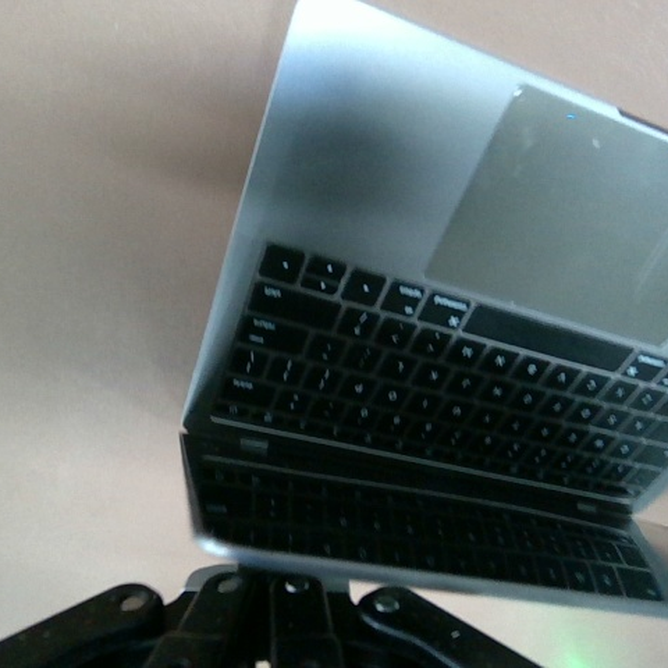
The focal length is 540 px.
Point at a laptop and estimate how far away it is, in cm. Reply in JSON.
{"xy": [473, 341], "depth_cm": 26.1}
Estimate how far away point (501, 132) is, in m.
0.205
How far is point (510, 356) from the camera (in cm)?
26.8
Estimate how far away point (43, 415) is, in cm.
28.0
